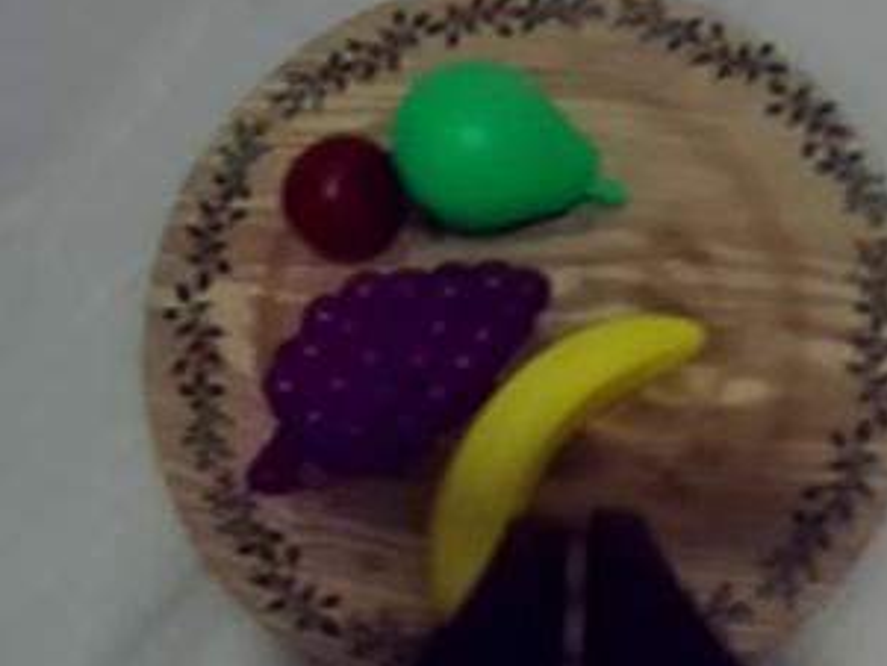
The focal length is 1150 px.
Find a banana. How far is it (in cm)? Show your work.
Pixel: (623, 349)
Opposite edges: (431, 547), (649, 315)
Size in the image = sqrt((649 - 431)^2 + (547 - 315)^2) = 318 px
Physical size ≈ 11.4 cm
Distance from the camera = focal length * physical size / size in the image = 1150 * 11.4 / 318 = 41.2 cm
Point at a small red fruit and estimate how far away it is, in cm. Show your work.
Pixel: (343, 181)
Opposite edges: (302, 153), (390, 241)
Size in the image = sqrt((390 - 302)^2 + (241 - 153)^2) = 124 px
Physical size ≈ 4.8 cm
Distance from the camera = focal length * physical size / size in the image = 1150 * 4.8 / 124 = 44.5 cm
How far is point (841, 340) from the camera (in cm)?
44.1
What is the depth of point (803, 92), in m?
0.47
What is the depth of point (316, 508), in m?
0.42
